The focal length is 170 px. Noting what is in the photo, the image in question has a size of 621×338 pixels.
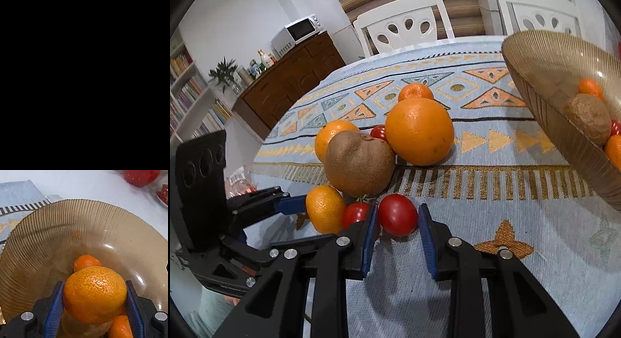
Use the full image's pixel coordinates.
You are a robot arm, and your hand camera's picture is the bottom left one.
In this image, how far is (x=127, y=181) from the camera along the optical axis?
610 millimetres

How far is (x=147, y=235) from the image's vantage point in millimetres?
276

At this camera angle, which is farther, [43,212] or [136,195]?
[136,195]

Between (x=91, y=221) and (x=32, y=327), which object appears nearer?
(x=32, y=327)

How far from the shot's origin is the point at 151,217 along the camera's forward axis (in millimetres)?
497

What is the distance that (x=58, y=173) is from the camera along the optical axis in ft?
1.477

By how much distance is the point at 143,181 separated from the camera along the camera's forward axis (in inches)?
22.78

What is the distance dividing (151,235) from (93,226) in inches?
4.10

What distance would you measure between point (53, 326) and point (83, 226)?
20.2 cm

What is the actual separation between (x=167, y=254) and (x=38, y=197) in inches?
11.07

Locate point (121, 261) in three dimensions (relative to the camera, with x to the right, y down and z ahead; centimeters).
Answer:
(6.6, 1.3, 28.8)

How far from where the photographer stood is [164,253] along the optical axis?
0.265 m

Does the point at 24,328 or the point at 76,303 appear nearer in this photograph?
the point at 24,328

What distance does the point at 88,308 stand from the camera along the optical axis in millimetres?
98

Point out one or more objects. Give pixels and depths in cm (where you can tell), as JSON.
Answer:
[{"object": "ribbed amber glass bowl", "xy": [50, 238]}, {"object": "small mandarin", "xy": [86, 262], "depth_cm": 22.7}]

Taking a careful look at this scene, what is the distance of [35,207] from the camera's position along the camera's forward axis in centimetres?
30.6

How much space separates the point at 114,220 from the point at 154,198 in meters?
0.453

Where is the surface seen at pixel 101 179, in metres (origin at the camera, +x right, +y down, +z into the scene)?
(0.057, -0.254, 0.531)
